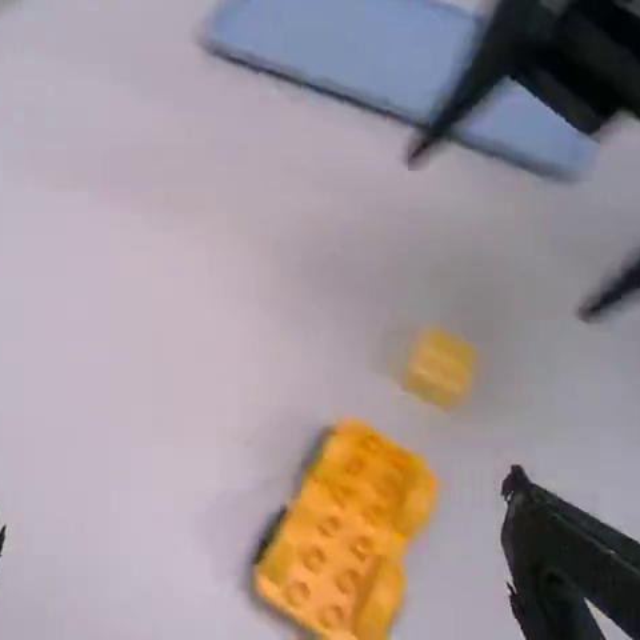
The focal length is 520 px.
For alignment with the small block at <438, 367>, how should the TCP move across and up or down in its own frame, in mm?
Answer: To center the small block at <438, 367> on the tool axis, the gripper moves 109 mm to the right and 82 mm down.
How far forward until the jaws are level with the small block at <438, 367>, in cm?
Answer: Close to 19.0 cm.
